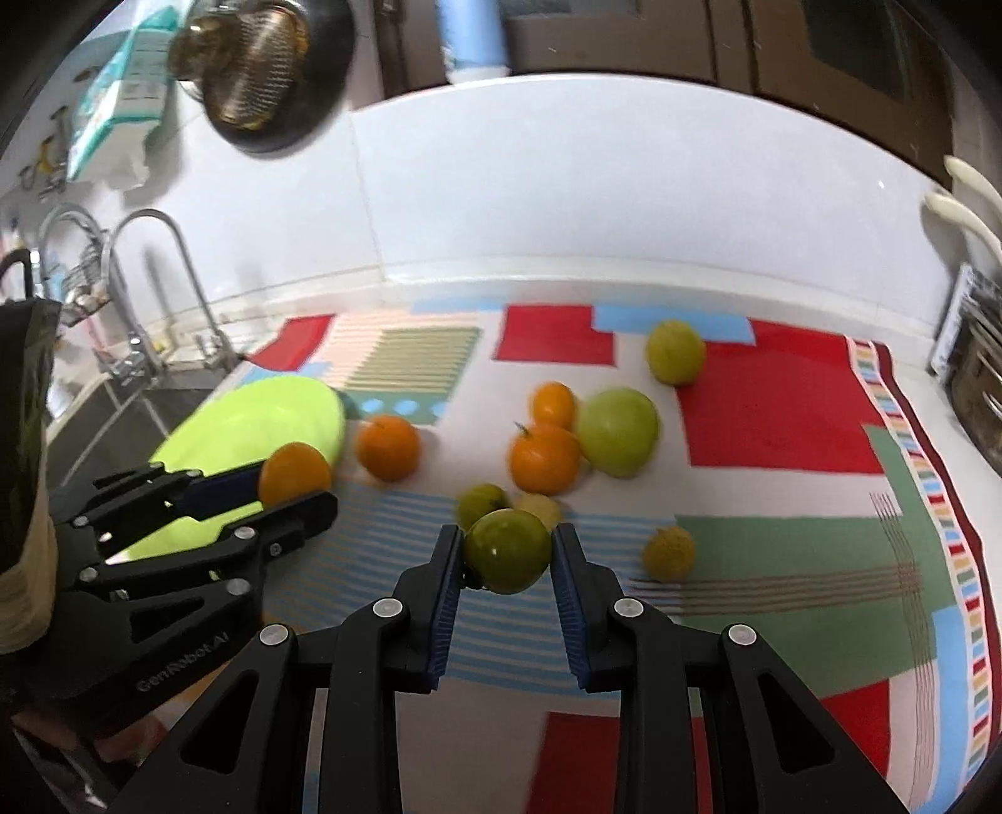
Q: position of the faucet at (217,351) wrt camera, x right, y down, z forward, units centimetres?
A: (-37.0, -10.2, 38.5)
